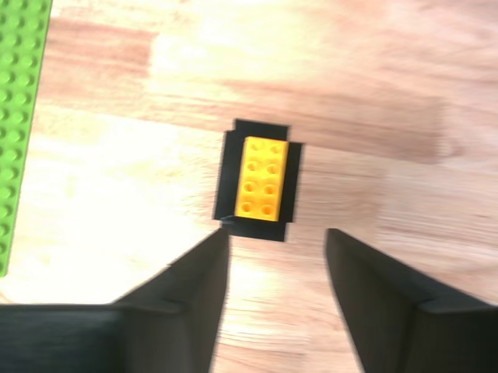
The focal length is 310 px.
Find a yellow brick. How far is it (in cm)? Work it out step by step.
Pixel: (263, 155)
Edges: (255, 219), (267, 139)
Size in pixels = √((267 − 255)² + (219 − 139)²) = 81 px
Physical size ≈ 6.6 cm
Depth = focal length × physical size / size in pixels = 310 × 6.6 / 81 = 25.3 cm
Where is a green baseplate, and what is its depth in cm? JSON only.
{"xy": [25, 19], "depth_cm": 26.8}
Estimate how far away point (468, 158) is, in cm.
27.8
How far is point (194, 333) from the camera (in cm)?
6.2
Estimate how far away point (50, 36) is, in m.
0.27
